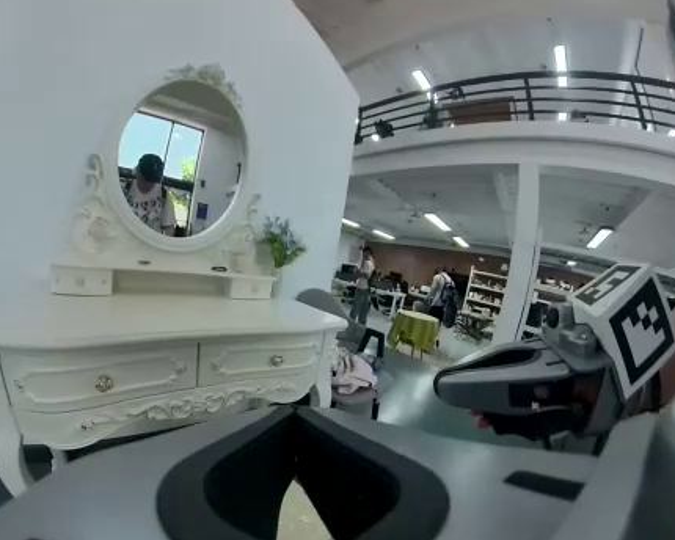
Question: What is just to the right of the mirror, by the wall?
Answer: A green leafy plant

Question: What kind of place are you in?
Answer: I'm in a large indoor workspace with white walls and an upper level behind a railing.

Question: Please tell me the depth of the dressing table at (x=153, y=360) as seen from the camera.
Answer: That's 14.7 inches.

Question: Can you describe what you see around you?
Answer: A cream-coloured vanity with carved trim and an oval mirror stands against a white wall, and the mirror shows a person in a dark cap near a window. Further back, people are standing in an open work area with shelves, tables and ceiling lights. Parts of grippers are in the foreground, including one on the right with a black-and-white marker block.

